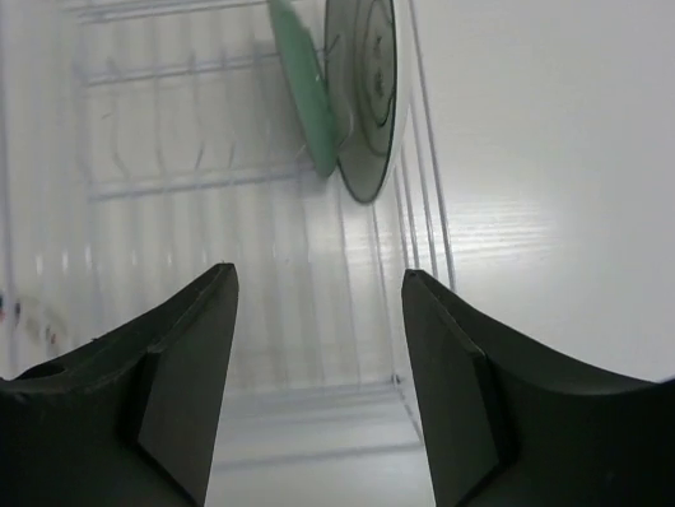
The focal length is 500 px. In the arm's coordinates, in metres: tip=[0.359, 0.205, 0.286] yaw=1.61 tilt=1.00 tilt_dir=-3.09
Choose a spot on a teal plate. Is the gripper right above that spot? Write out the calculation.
Teal plate: at (294, 42)
Going straight down, the gripper lands at: (324, 280)
Error right in the picture ~ -0.019 m
Error up in the picture ~ 0.159 m
Picture right, in the arm's axes = (cos(yaw), sin(yaw)) = (cos(1.61), sin(1.61)) = (-0.039, 0.999)
Picture up, in the arm's axes = (-sin(yaw), cos(yaw)) = (-0.999, -0.039)
Move = error right * picture right + error up * picture up = -0.019 * (-0.039, 0.999) + 0.159 * (-0.999, -0.039) = (-0.158, -0.025) m
New position = tip + move = (0.359, 0.205) + (-0.158, -0.025) = (0.201, 0.180) m
Distance to move = sqrt((-0.158)**2 + (-0.025)**2) = 0.160 m
Lined up (within 0.02 m)? 0.160 >= 0.02, so no
